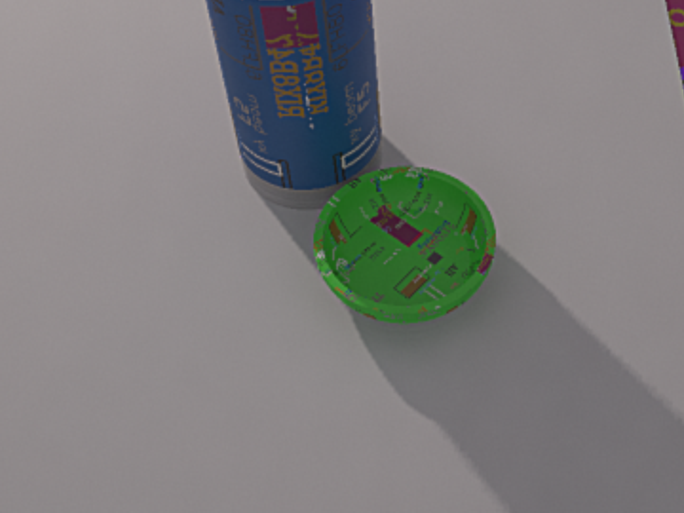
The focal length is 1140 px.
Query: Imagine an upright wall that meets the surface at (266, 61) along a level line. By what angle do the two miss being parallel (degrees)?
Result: about 0 degrees
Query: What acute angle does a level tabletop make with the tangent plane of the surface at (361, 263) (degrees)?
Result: about 0 degrees
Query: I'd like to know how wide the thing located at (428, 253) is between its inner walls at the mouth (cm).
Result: about 7 centimetres
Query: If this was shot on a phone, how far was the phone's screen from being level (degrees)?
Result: about 36 degrees
